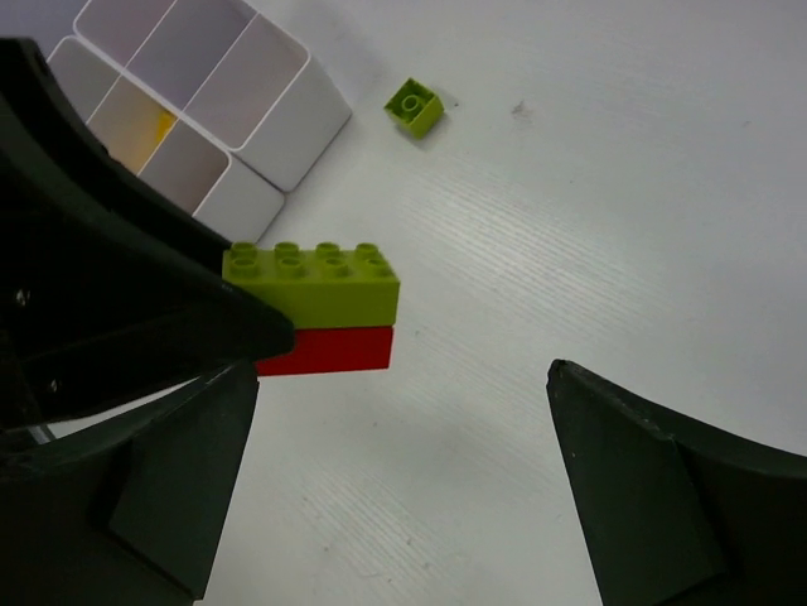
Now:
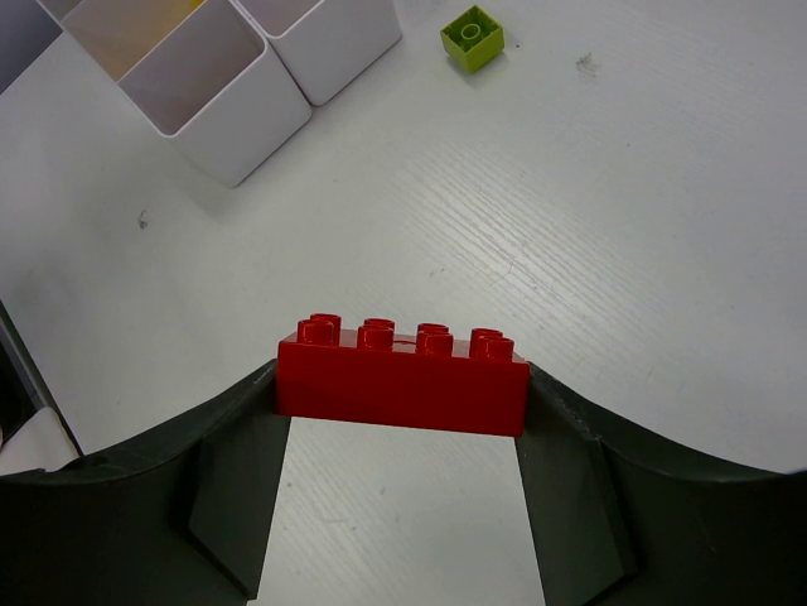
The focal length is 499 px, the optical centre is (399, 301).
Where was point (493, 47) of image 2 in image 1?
[434, 112]
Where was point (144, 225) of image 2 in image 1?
hidden
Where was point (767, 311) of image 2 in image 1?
[722, 317]
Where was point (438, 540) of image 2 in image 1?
[465, 579]
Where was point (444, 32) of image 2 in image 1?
[387, 107]
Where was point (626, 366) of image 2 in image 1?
hidden
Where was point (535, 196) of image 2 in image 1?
[496, 244]
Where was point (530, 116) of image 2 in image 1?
[479, 169]
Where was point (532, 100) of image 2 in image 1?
[478, 154]
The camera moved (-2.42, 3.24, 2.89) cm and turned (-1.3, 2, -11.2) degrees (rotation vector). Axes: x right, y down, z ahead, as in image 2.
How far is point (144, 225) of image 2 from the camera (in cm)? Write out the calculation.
Same point in image 1: hidden, so can't triangulate
Depth by eye ~ 40.2 cm
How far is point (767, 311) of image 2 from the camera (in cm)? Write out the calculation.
Same point in image 1: (722, 317)
Lens distortion: small
Without the rotation = (722, 317) rotated by (1.3, -2, 11.2) degrees = (689, 365)
Shift in x = 689 - 767 = -78 px
Pixels from centre = 689 - 399 = 290 px
Depth = (focal length * move right - pixels from centre * move ahead) / shift = (499 * (-2.42) - 290 * 2.89) / (-78) = (-1207.58 - 838.1) / (-78) = -2045.68 / (-78) = 26.2 cm
